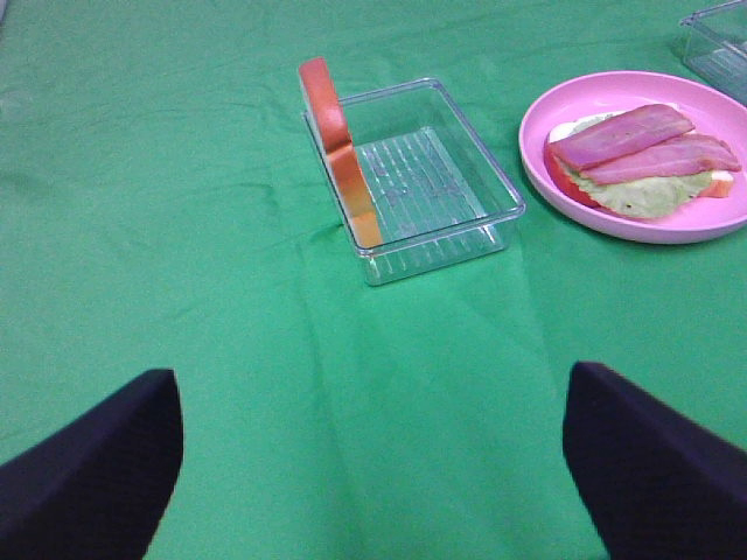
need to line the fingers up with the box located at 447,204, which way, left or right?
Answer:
right
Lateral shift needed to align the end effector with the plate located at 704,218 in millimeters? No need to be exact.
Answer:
right 272 mm
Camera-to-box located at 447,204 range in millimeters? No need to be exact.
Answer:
501 mm
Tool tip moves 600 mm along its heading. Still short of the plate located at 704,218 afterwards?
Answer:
no
